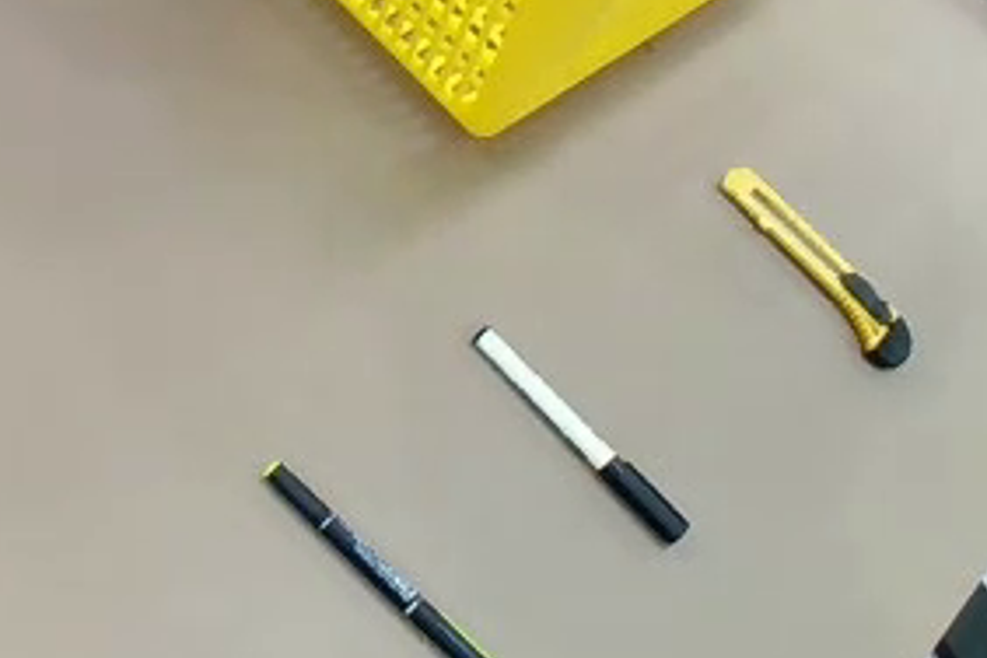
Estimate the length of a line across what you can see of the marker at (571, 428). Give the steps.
True span: about 13.7 cm
Edges: (477, 334), (680, 537)
Span in pixels = sqrt((680 - 477)^2 + (537 - 334)^2) = 287 px
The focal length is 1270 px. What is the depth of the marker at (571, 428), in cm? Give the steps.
Distance = focal length * true span / span in pixels = 1270 * 13.7 / 287 = 60.6 cm
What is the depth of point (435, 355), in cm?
59.6
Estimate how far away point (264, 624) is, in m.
0.521
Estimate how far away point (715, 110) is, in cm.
72.2
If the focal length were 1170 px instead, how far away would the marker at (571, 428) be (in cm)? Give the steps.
Distance = focal length * true span / span in pixels = 1170 * 13.7 / 287 = 55.9 cm
